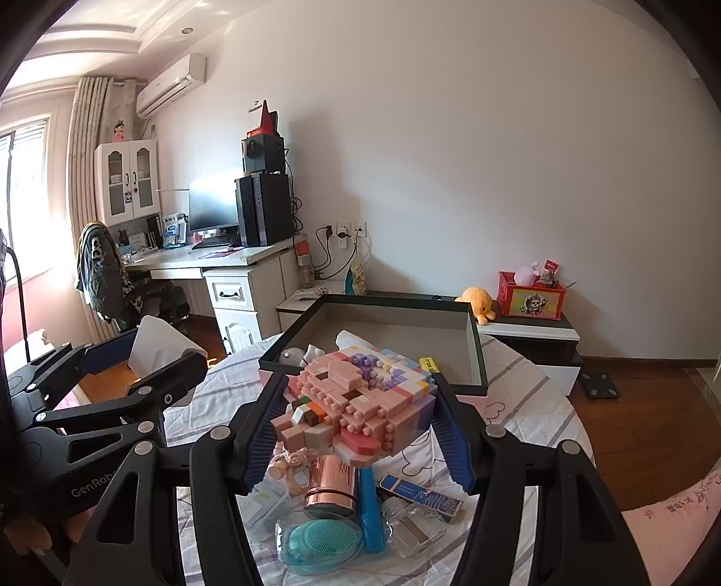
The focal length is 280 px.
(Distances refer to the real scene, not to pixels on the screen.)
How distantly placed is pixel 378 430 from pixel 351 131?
1.553m

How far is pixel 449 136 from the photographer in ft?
3.754

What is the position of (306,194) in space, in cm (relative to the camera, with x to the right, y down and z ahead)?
(-28.3, -65.3, 148.7)

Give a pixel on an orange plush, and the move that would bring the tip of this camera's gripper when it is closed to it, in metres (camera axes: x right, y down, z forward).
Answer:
[478,300], offset (0.539, -0.073, 1.010)

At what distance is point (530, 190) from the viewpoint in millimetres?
1113

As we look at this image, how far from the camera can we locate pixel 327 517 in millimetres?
177

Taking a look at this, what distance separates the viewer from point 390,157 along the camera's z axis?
4.197 ft

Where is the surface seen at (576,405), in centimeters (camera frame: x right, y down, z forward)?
(117.1, 51.2, 105.6)

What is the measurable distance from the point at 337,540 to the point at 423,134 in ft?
4.978

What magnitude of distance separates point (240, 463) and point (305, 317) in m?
0.406

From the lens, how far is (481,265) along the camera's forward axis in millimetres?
1346

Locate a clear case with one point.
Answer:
(318, 543)

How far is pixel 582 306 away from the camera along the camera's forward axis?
121.2cm

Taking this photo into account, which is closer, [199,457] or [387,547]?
[199,457]

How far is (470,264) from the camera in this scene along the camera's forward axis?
136.3 cm

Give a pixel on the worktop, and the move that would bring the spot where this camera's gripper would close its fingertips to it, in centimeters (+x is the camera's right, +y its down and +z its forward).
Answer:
(532, 406), offset (22.6, 8.9, 15.9)

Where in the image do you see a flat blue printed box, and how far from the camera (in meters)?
(422, 494), 0.201 meters

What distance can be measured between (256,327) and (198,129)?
1.621 m

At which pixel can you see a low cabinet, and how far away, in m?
[532, 336], 1.015 m

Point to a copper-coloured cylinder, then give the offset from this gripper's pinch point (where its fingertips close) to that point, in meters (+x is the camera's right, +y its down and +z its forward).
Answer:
(331, 482), offset (-0.020, 0.107, 0.067)

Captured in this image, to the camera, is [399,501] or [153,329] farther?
[399,501]

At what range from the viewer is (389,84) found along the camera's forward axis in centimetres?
111.0

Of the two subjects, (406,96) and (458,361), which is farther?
(406,96)
